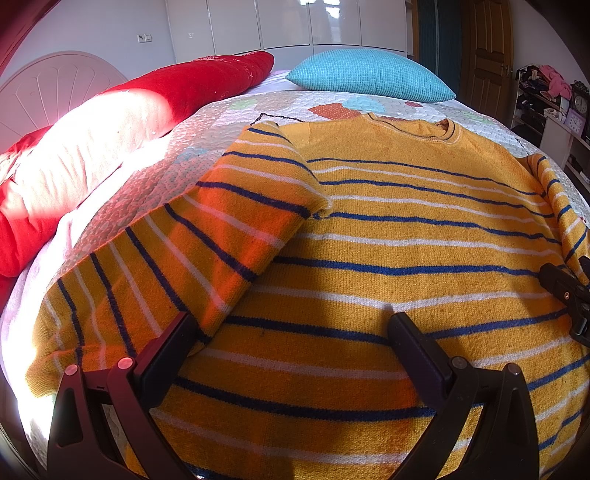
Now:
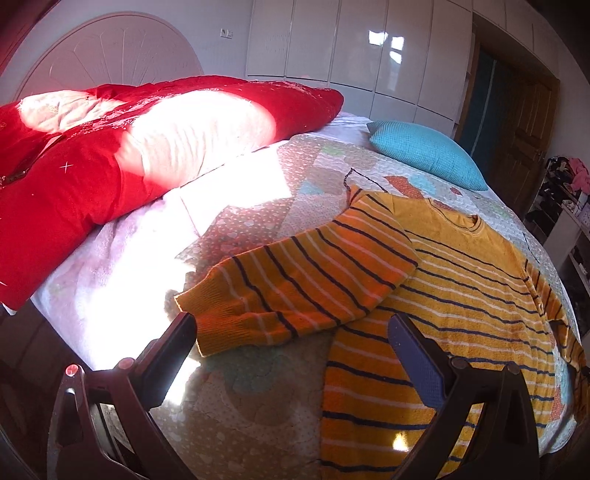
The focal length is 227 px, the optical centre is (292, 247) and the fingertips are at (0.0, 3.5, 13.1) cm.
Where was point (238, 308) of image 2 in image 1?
[53, 344]
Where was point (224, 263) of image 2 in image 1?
[48, 291]
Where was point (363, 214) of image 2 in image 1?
[234, 156]
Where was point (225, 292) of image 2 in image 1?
[50, 326]
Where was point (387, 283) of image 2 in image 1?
[243, 265]
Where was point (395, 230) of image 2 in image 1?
[281, 162]
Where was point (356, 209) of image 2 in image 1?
[227, 153]
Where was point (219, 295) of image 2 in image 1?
[46, 331]
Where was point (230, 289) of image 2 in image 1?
[56, 321]
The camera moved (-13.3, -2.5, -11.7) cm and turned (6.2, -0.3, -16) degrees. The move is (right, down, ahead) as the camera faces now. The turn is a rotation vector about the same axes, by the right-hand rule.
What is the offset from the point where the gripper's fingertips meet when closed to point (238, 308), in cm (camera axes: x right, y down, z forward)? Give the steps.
Match in image 1: (53, 344)
Lens distortion: too large to triangulate
Depth by eye ≈ 18.9 cm
Right of the camera ≈ -4.7 cm
Down from the camera ≈ 5.3 cm
Offset = (right, down, depth) - fingertips = (-4.7, 5.3, 18.9) - (0.0, 3.5, 13.1) = (-4.7, 1.8, 5.8) cm
If I closed now, would that point be between the fingertips? no
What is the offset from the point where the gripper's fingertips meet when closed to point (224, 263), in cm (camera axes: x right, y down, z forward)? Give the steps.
Match in image 1: (48, 291)
Lens distortion: too large to triangulate
Depth by eye ≈ 21.4 cm
Right of the camera ≈ -6.7 cm
Down from the camera ≈ 1.6 cm
Offset = (right, down, depth) - fingertips = (-6.7, 1.6, 21.4) - (0.0, 3.5, 13.1) = (-6.7, -1.9, 8.3) cm
If I closed now, would that point be between the fingertips? no
